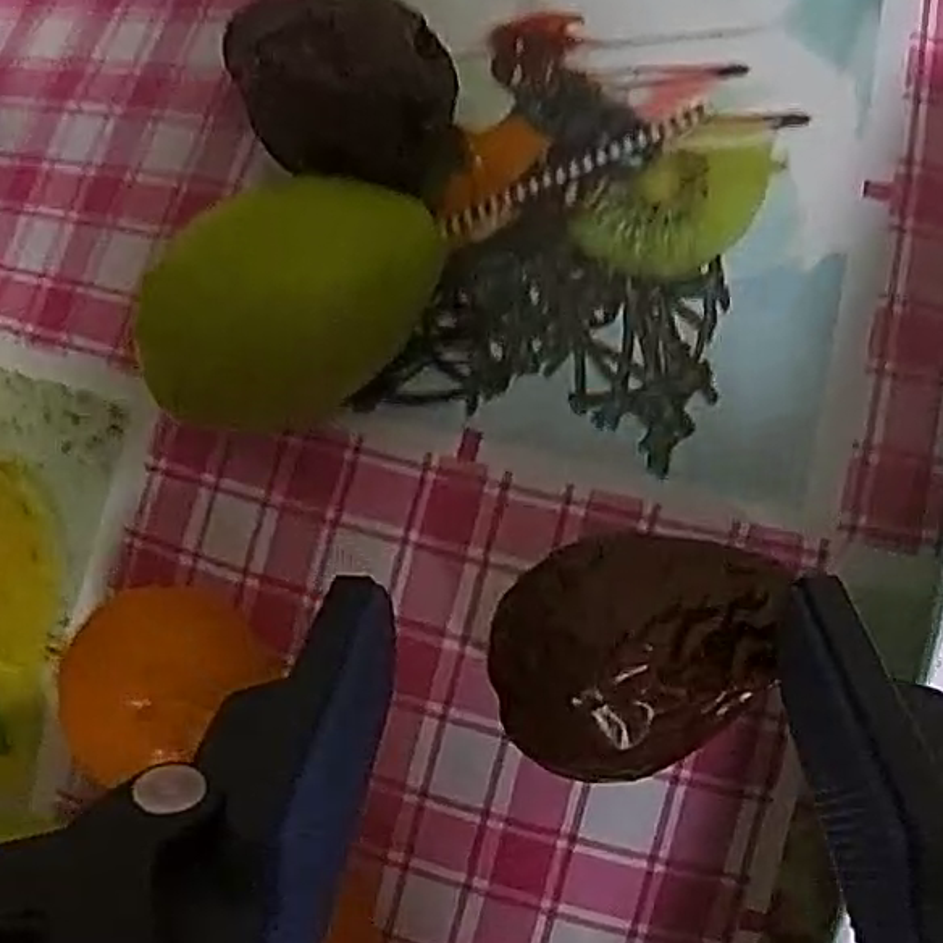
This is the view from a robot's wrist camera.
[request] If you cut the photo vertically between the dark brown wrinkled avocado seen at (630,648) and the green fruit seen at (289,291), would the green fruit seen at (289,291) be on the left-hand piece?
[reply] yes
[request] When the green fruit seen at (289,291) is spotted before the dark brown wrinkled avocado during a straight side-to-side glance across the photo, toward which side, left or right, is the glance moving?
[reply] right
